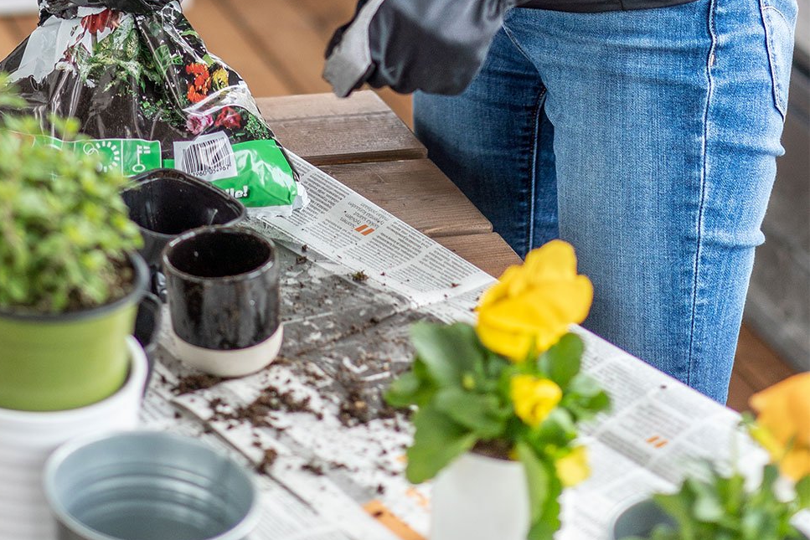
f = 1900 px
What's the distance from my viewpoint to the blue jeans?
About 1.73 m

What's the distance from my viewpoint to the green metal pot at <35, 349>?
About 1.24 m

What's the distance from my viewpoint to the gardening glove at <441, 2>?
About 1.51 m

